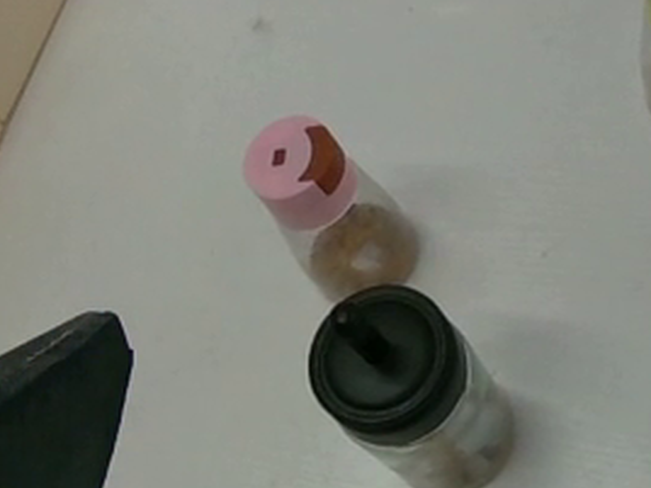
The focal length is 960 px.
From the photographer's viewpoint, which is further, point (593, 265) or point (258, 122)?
point (258, 122)

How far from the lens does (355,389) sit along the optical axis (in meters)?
0.384

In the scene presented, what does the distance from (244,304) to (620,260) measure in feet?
0.694

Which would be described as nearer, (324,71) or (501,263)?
(501,263)

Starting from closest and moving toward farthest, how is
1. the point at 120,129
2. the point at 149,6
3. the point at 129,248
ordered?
the point at 129,248
the point at 120,129
the point at 149,6

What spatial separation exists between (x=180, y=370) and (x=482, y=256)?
0.594 feet

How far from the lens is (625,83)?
1.724ft

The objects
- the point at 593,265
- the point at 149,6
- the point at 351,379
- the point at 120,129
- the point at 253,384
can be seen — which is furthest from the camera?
the point at 149,6

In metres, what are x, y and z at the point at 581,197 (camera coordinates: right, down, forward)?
(0.137, -0.025, 0.503)

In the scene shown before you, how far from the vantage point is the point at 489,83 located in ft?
1.840

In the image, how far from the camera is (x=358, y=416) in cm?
38.1

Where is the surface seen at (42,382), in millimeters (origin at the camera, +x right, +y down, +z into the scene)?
(-35, 17, 122)

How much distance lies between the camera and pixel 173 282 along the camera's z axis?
0.581 meters

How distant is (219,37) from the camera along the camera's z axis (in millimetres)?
664

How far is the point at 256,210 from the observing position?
582 mm

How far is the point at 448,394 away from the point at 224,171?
0.897 feet

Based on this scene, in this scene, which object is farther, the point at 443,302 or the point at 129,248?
the point at 129,248

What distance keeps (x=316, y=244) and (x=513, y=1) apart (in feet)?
0.716

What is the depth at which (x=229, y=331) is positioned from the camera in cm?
55.0

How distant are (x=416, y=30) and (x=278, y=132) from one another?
0.592 ft

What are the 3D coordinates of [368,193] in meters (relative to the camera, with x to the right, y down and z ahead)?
(0.022, -0.026, 0.486)

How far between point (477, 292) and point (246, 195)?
0.165 m

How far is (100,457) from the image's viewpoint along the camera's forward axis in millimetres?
143
